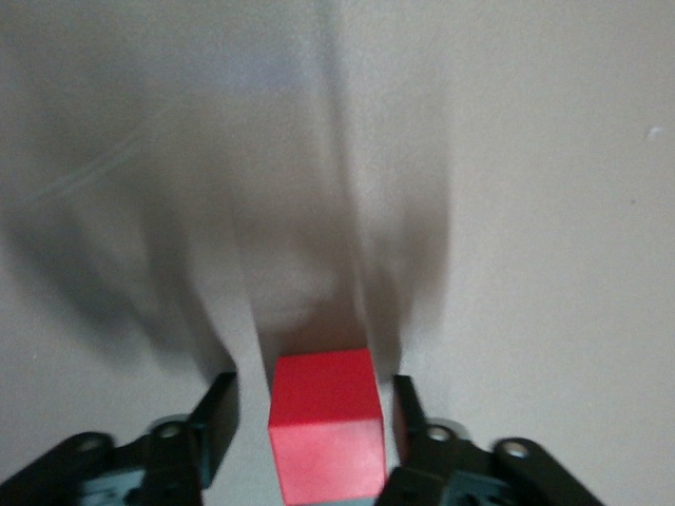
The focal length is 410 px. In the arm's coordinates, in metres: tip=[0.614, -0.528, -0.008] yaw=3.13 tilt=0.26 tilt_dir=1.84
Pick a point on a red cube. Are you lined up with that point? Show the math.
Red cube: at (327, 432)
Going straight down, the gripper lands at: (315, 412)
Gap right in the image ≈ 0.005 m
Gap up in the image ≈ 0.024 m, ignoring height (the point only appears below the landing spot because of the viewpoint)
Image right, in the arm's axes = (cos(yaw), sin(yaw)) = (cos(3.13), sin(3.13)) = (-1.000, 0.012)
Image up, in the arm's axes = (-sin(yaw), cos(yaw)) = (-0.012, -1.000)
Move = gap right × image right + gap up × image up = 0.005 × (-1.000, 0.012) + 0.024 × (-0.012, -1.000) = (-0.005, -0.024) m
Target = tip + move = (0.614, -0.528) + (-0.005, -0.024) = (0.609, -0.552) m
Distance to move = √((-0.005)² + (-0.024)²) = 0.025 m
Lined up (within 0.02 m)? 0.025 ≥ 0.02, so no
